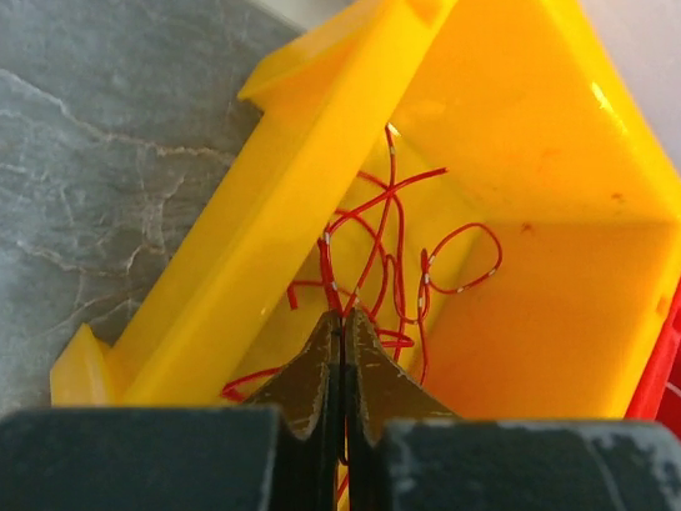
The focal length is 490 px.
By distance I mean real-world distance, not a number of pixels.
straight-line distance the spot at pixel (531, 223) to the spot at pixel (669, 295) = 5.3 cm
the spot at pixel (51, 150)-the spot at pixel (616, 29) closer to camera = the spot at pixel (51, 150)
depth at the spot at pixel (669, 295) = 14.3 cm
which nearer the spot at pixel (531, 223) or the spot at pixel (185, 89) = the spot at pixel (185, 89)
